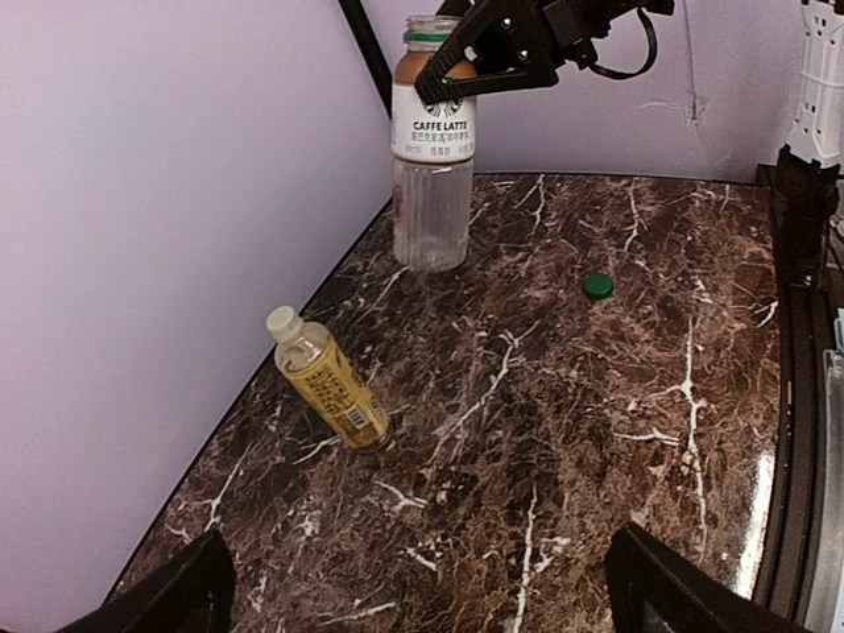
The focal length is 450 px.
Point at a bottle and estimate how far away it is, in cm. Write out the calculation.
Pixel: (311, 361)
Endpoints: (302, 395), (347, 361)
Size in pixels = √((347 − 302)² + (395 − 361)²) = 56 px
Physical size ≈ 5.6 cm
Distance from the camera = focal length × physical size ÷ size in pixels = 450 × 5.6 ÷ 56 = 45.0 cm
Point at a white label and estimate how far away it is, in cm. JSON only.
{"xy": [435, 132], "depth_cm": 21.5}
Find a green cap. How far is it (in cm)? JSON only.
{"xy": [599, 286], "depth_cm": 56.0}
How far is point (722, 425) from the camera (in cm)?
38.0
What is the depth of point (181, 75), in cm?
53.2
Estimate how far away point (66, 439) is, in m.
0.461
